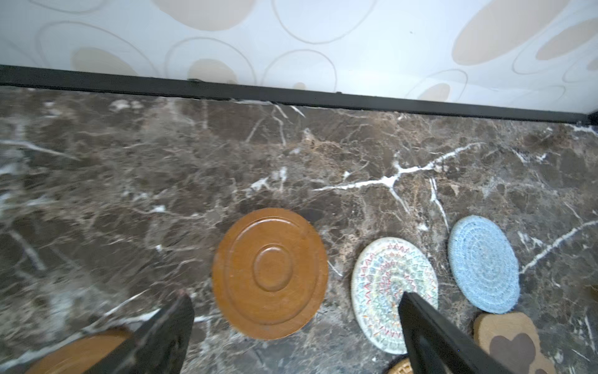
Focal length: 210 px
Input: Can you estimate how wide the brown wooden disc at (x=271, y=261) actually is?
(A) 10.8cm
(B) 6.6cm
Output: A
